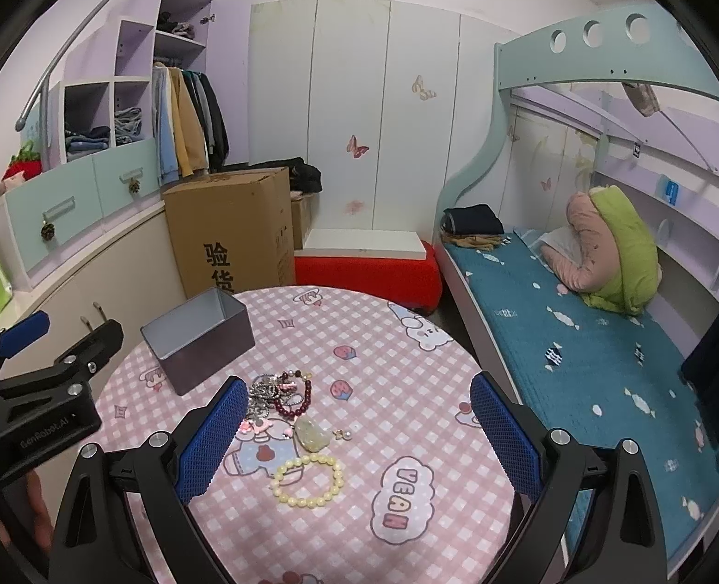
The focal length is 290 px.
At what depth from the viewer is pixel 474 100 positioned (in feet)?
4.141

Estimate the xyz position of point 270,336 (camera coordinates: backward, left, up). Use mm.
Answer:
(-421, 136, -68)

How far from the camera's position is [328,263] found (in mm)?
1442

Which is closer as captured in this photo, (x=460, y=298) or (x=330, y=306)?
(x=330, y=306)

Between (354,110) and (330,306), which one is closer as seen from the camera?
(330,306)

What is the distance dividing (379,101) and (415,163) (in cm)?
42.2

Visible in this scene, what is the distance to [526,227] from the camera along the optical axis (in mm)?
1656

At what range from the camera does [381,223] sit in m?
1.707

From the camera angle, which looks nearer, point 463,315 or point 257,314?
point 257,314

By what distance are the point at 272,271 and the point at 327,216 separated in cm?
73.9

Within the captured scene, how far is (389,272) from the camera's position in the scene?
146.5cm

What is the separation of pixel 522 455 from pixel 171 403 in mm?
386

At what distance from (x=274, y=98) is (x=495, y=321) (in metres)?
1.560

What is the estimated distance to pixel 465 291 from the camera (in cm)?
118.8

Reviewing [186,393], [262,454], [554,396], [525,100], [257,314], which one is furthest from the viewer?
[525,100]

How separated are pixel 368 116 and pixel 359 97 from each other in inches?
4.86

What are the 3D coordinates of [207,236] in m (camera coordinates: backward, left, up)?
(-0.961, 0.572, 0.213)

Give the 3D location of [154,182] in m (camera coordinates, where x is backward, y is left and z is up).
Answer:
(-0.917, 0.864, 0.473)

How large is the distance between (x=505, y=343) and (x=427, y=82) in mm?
1387

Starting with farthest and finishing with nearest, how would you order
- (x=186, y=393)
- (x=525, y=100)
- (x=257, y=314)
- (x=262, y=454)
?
(x=525, y=100) > (x=257, y=314) > (x=186, y=393) > (x=262, y=454)

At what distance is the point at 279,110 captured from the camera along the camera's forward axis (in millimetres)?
1322

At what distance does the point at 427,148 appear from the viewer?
1.449m

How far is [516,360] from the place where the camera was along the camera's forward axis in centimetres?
77.1
